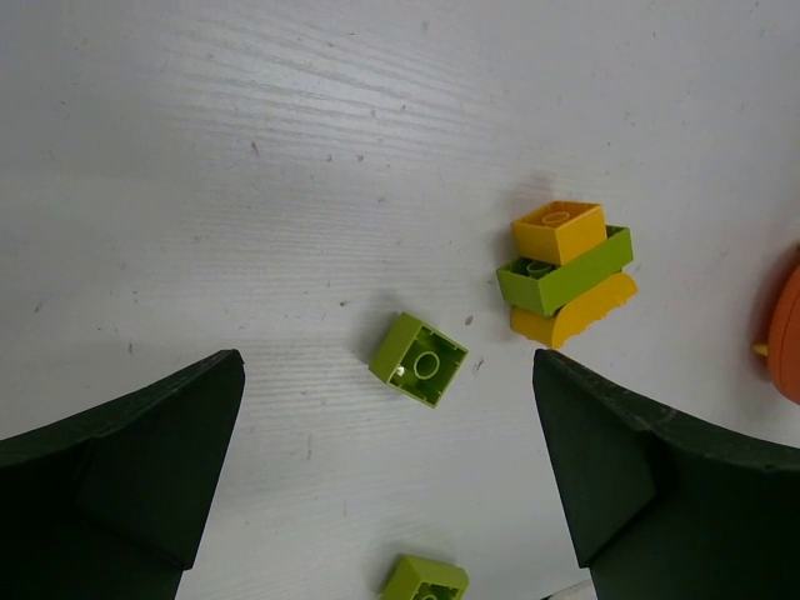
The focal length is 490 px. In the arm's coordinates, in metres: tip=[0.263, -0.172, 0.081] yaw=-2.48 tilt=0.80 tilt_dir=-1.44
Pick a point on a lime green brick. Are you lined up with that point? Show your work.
Lime green brick: pixel (534, 286)
Spot straight below the gripper: (313, 312)
Gap right in the picture ~ 0.100 m
Gap up in the picture ~ 0.006 m
Picture right, in the arm's axes = (cos(yaw), sin(yaw)) = (cos(-2.48), sin(-2.48)) = (-0.789, -0.614)
Picture up, in the arm's axes = (-sin(yaw), cos(yaw)) = (0.614, -0.789)
Move = gap right * picture right + gap up * picture up = 0.100 * (-0.789, -0.614) + 0.006 * (0.614, -0.789) = (-0.075, -0.066) m
New position = tip + move = (0.263, -0.172) + (-0.075, -0.066) = (0.188, -0.238) m
Distance to move = sqrt((-0.075)**2 + (-0.066)**2) = 0.100 m
Lined up (within 0.02 m)? 0.100 >= 0.02, so no
